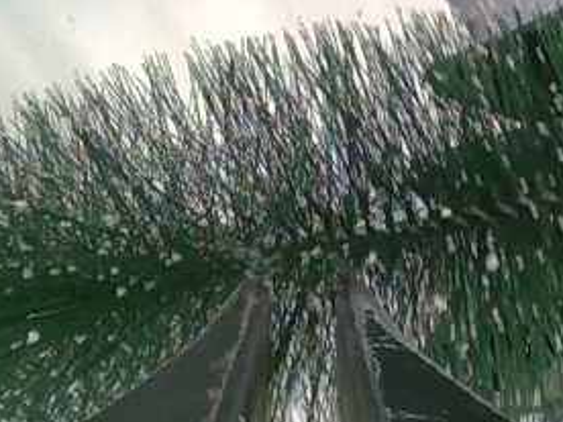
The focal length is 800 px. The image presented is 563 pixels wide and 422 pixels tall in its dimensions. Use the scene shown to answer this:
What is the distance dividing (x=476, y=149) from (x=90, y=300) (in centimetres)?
9.7

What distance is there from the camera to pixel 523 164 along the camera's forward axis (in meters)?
0.167

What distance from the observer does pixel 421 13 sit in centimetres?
73.4

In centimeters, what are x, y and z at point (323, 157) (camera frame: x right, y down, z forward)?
(1.0, -1.2, 17.8)

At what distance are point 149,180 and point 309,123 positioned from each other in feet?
0.133

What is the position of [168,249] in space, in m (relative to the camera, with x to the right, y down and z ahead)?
(-0.026, 0.009, 0.189)

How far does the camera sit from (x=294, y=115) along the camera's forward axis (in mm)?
180

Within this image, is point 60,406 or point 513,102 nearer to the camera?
point 513,102

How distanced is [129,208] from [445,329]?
0.078 metres

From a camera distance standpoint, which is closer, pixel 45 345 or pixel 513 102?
pixel 513 102

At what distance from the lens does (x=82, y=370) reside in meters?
0.196

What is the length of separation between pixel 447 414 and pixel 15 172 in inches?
6.00

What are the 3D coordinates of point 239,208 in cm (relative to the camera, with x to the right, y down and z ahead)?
(-0.9, -0.1, 18.5)

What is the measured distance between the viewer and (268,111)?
0.597ft

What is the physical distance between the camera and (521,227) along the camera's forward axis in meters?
0.170

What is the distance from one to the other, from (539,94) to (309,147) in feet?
0.168

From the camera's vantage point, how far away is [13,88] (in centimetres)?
41.8

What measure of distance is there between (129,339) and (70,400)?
0.023m

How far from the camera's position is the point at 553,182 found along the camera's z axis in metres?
0.167

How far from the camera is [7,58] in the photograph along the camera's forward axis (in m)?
0.422
